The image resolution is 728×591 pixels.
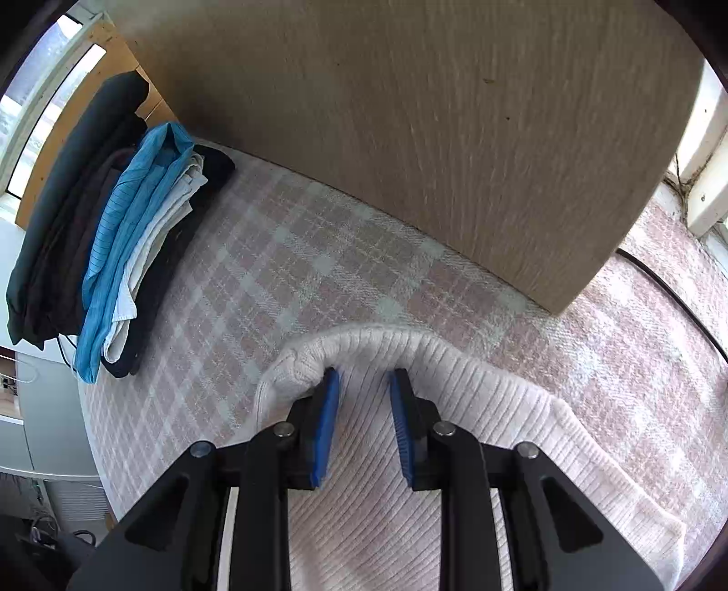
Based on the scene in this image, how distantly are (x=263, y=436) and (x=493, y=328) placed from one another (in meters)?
0.102

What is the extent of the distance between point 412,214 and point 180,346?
19.4cm

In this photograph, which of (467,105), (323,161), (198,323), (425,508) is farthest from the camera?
(198,323)

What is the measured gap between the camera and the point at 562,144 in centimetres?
4.8

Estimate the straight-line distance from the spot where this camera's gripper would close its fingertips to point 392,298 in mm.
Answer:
40

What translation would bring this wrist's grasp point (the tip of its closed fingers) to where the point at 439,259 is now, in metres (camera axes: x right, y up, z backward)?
(0.036, 0.057, -0.005)

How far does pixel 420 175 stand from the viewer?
0.338ft

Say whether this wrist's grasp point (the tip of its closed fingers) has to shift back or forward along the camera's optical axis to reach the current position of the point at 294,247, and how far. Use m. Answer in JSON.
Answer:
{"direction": "forward", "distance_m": 0.038}

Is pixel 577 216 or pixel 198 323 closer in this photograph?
pixel 577 216

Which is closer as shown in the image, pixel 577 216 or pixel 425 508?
pixel 577 216

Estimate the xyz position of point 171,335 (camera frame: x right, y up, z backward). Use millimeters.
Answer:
(-162, -29, -194)

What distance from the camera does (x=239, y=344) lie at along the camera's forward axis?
0.163m

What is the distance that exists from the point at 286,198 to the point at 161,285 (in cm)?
15.0

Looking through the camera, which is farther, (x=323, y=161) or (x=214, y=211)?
(x=214, y=211)

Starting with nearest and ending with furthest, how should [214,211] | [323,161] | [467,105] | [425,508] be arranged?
[467,105]
[425,508]
[323,161]
[214,211]

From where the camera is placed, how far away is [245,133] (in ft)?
0.621

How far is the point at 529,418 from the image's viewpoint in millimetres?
95

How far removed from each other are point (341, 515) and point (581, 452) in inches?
4.49

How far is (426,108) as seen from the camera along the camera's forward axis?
0.072m

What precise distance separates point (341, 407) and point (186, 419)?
134 millimetres

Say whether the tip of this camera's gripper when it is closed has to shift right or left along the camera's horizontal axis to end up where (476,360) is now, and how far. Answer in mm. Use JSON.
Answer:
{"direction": "right", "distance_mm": 48}

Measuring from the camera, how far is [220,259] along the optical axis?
19.2 cm

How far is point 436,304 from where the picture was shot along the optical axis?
12.9 cm

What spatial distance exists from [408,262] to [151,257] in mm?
210

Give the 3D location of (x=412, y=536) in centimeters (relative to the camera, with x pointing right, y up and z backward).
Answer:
(2.2, -10.6, -9.2)

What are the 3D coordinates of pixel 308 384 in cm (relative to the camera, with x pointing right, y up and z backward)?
(-2.5, -3.8, -12.2)

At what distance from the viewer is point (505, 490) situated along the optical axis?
61 millimetres
